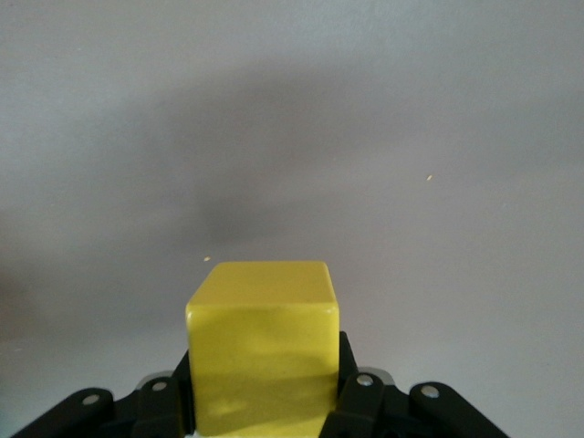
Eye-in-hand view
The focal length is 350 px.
If you measured from the camera, would the spot at pixel (359, 305) or the block at (263, 338) be closer?
block at (263, 338)
If you measured from the camera, would the spot at pixel (559, 99) or the spot at pixel (57, 257) be closer?
spot at pixel (559, 99)
If you measured from the camera, would the spot at pixel (322, 104) or the spot at pixel (399, 314) be closer?
spot at pixel (322, 104)
If you measured from the camera, would the spot at pixel (258, 372) or the spot at pixel (163, 77) be closer?
spot at pixel (258, 372)
Find the distance between the block at (263, 338) and the spot at pixel (359, 305). I need it in centimeters. Digits only.
31.0
